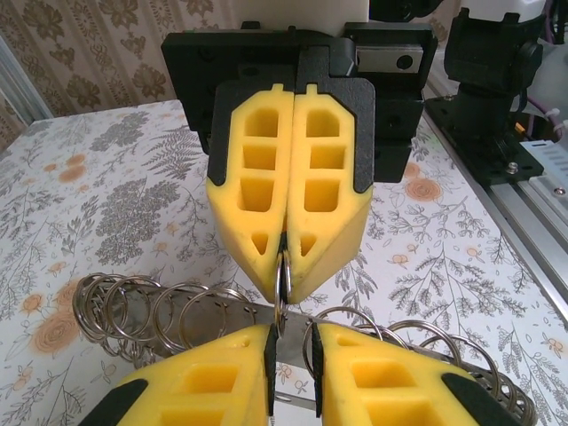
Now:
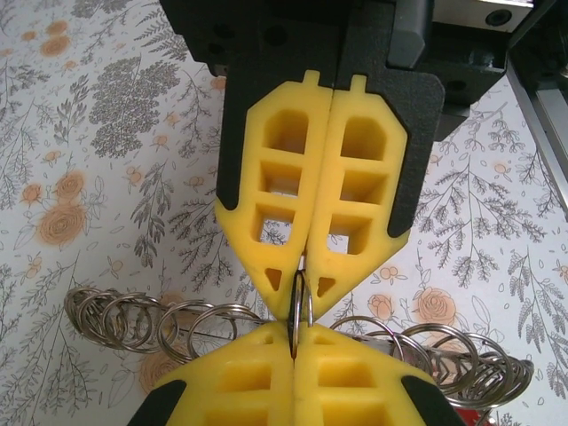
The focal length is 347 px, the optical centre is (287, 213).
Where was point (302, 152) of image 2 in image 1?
moved
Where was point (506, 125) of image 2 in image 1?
[470, 215]
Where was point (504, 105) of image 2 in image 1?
[465, 198]
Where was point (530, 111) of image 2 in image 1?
[488, 202]
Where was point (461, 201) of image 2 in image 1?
[442, 284]
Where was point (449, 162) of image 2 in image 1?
[425, 250]
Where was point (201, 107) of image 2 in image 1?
[198, 217]
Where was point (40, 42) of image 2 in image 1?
[60, 171]
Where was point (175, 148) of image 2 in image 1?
[173, 253]
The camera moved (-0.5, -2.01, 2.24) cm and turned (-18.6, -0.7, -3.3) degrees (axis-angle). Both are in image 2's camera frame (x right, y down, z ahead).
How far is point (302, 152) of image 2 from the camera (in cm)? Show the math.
Same point in image 1: it moved, so can't triangulate
Depth by eye ≈ 9.8 cm
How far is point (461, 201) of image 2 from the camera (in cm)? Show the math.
Same point in image 1: (442, 284)
Lens distortion: small
With the camera's turn undone = (442, 284) rotated by (18.6, 0.7, 3.3) degrees = (443, 179)
Disparity in y = 179 - 201 = -22 px
Pixels from centre = 179 - 213 = -34 px
Depth = (focal length × move down - pixels from centre × move ahead) / disparity = (347 × (-2.01) - (-34) × 2.24) / (-22) = (-697.47 - (-76.16)) / (-22) = -621.31 / (-22) = 28.2 cm
